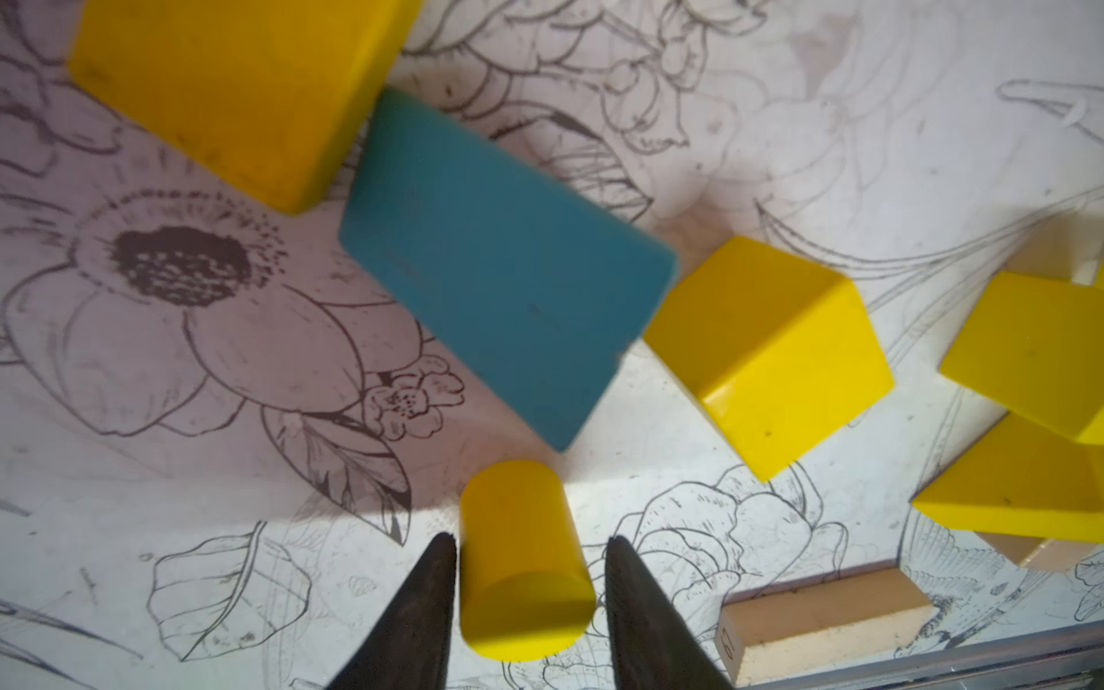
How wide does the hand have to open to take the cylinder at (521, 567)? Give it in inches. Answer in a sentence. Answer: The real-world width of the cylinder at (521, 567) is close to 1.1 inches.
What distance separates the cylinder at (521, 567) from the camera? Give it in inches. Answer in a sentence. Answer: The distance from the camera to the cylinder at (521, 567) comes out to 3.1 inches.
